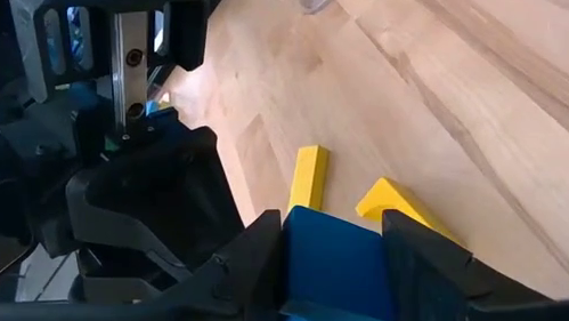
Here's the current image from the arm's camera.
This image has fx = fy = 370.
Which is closer: the spot at (343, 74), the small blue rectangular block at (328, 271)? Tell me briefly.
Closer: the small blue rectangular block at (328, 271)

The spot at (488, 38) from the spot at (120, 279), distance in mm? Answer in a sentence.
That's roughly 258 mm.

the spot at (5, 207) or the spot at (362, 241) nearer to camera
Answer in a sentence.
The nearer one is the spot at (362, 241).

Guess how far the spot at (190, 234) is from the lens. Measure in mm. Tell me briefly.
137 mm.

Next, the distance between the small blue rectangular block at (328, 271) and the spot at (190, 234). Measure in mm. Answer in a sentence.
My estimate is 66 mm.

What is the depth value of the spot at (409, 192) in mm? Tell me briefly.
243 mm, roughly.

Is the spot at (120, 279) or the spot at (488, 38) the nearer one? Answer in a sentence.
The closer one is the spot at (120, 279).

